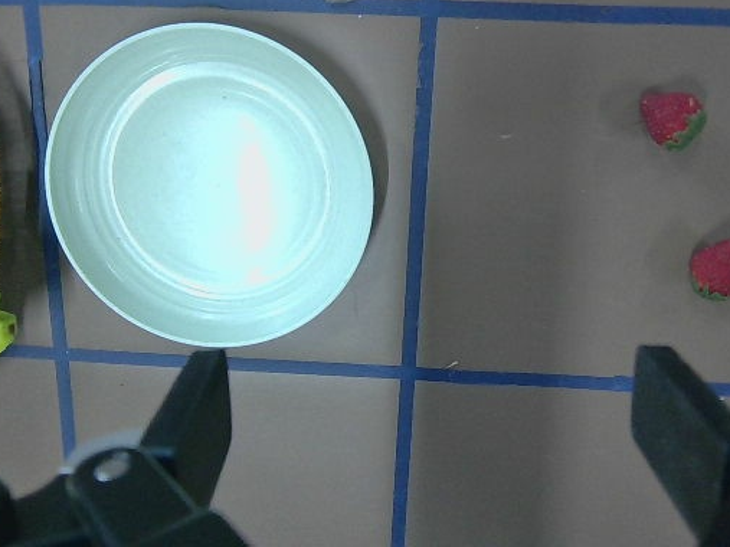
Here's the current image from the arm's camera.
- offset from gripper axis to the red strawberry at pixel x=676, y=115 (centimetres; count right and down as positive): 14.5, -4.0
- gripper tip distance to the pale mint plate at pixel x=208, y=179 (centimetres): 28.7
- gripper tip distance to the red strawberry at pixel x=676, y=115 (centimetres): 27.3
